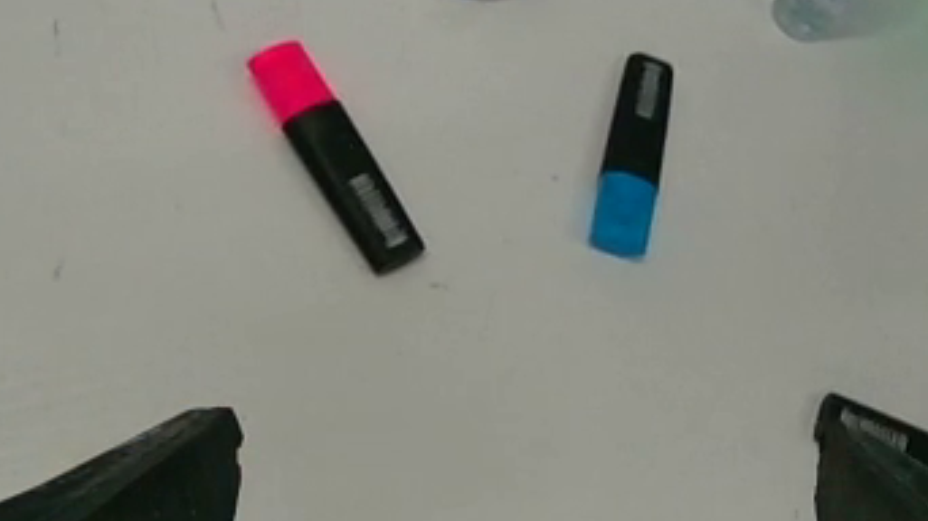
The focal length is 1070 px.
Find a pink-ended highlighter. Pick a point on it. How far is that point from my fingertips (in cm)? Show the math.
Where the fingertips would meet: at (520, 441), depth ≈ 14.9 cm
Pink-ended highlighter: at (302, 101), depth ≈ 42.9 cm
Ahead = object depth - fingertip depth = 42.9 - 14.9 = 28.0 cm
Right of the fingertips ≈ -9.9 cm
Down from the fingertips ≈ -10.5 cm
Total distance = √(ahead² + right² + down²) = √(28.0² + (-9.9)² + (-10.5)²) = 31.5 cm
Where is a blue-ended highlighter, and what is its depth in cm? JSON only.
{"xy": [628, 196], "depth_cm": 46.4}
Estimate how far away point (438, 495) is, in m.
0.40
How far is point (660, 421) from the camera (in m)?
0.45
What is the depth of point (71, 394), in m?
0.37
